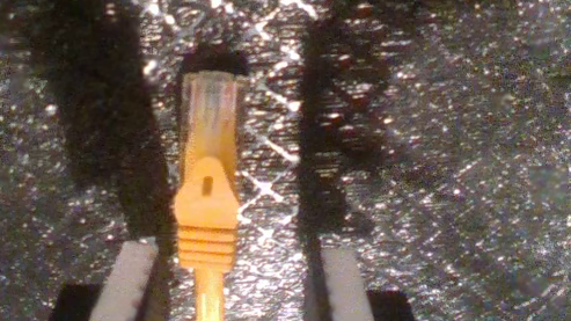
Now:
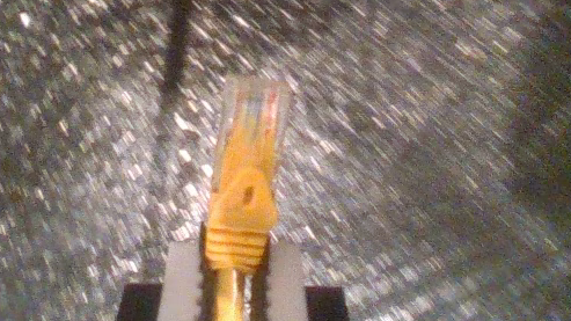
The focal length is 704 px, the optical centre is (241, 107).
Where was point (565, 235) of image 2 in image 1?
out of view
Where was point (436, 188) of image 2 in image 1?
out of view
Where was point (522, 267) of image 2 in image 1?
out of view
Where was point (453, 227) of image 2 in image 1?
out of view
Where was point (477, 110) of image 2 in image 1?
out of view
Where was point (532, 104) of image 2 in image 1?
out of view
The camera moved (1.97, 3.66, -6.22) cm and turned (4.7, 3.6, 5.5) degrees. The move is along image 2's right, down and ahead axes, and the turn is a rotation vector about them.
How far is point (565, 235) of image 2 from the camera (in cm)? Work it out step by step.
Match in image 1: out of view, so can't triangulate
Estimated depth ~ 25.4 cm
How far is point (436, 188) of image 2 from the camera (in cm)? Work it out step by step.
Match in image 1: out of view, so can't triangulate
Estimated depth ~ 23.7 cm
